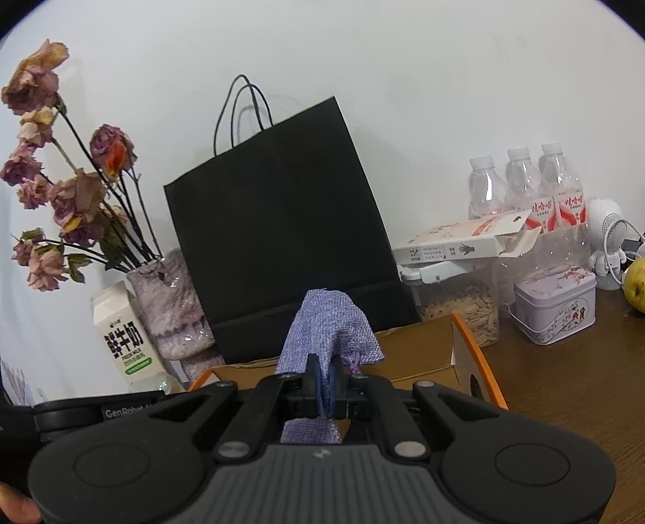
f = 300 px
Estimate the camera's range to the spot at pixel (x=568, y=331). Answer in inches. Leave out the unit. 10.5
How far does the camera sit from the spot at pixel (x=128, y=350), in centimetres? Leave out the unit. 37.5
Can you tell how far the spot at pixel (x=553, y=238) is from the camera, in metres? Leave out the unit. 0.315
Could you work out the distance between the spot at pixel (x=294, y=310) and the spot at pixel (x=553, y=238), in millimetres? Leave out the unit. 360
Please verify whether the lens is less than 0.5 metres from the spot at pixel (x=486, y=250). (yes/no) yes
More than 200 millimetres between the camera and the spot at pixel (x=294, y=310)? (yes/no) yes
